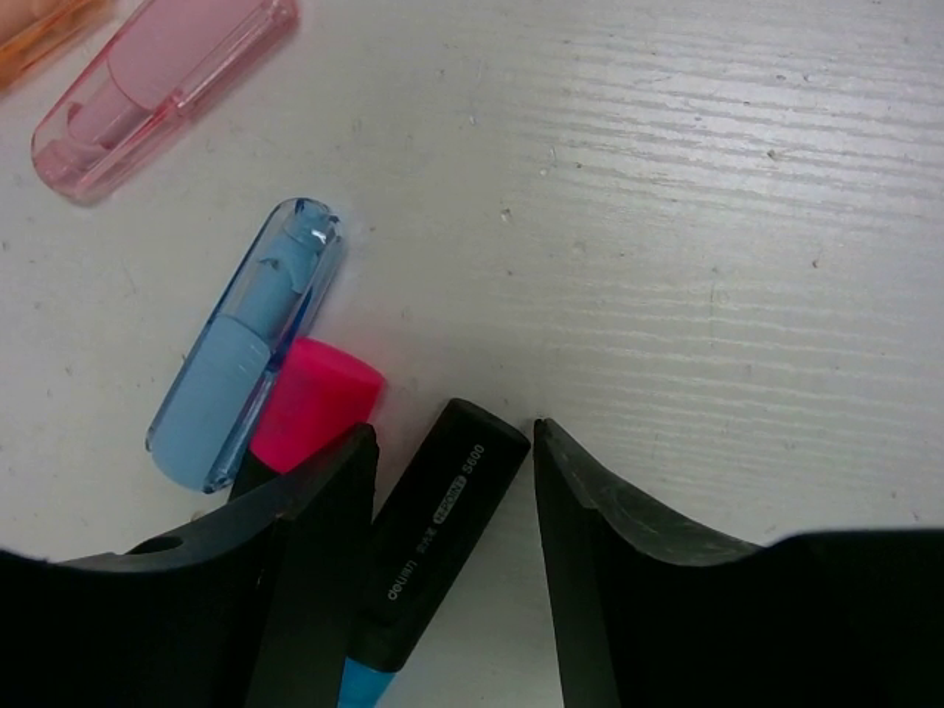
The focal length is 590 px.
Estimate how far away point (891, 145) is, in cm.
13.5
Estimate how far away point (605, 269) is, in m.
0.148
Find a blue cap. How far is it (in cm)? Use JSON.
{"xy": [204, 421], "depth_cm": 15.6}
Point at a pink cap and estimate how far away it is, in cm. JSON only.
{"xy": [326, 391], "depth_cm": 14.9}
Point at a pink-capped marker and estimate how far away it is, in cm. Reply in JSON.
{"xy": [179, 52], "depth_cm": 14.7}
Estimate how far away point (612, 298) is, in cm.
14.8
